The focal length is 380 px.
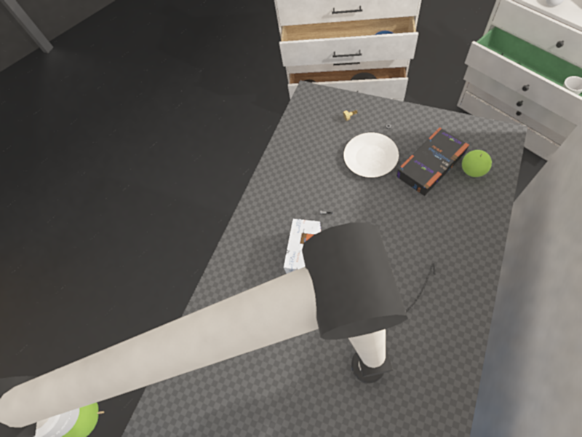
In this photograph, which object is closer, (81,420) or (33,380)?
(33,380)

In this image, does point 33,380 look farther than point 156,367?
Yes

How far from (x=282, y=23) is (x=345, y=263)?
1918mm

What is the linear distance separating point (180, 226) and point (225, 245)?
121.7cm

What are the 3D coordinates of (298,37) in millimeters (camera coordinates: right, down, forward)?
(41, -968, 2044)

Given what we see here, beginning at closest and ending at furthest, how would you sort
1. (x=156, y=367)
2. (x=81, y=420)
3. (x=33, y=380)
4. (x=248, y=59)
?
(x=156, y=367), (x=33, y=380), (x=81, y=420), (x=248, y=59)

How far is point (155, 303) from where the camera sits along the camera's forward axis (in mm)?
1982

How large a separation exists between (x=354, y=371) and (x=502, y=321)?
1.931 ft

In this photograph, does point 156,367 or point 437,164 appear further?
point 437,164

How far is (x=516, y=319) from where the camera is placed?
3.409 feet

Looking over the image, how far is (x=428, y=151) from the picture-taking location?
3.402 feet

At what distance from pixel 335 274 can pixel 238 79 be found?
2613mm

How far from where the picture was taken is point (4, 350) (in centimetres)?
197.2

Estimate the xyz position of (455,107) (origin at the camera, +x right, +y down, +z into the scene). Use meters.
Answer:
(0.984, -0.666, 2.291)

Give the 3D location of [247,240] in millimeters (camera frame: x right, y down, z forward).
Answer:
(-117, 60, 1031)

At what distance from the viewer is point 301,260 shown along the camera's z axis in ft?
2.978

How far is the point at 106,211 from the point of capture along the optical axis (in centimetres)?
227.4

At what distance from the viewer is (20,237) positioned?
7.444 ft

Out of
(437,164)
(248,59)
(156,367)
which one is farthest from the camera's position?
(248,59)

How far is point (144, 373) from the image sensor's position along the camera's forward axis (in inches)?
12.09

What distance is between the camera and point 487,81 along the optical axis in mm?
1901

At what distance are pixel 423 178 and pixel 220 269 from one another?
583 mm

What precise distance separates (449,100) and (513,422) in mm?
1929
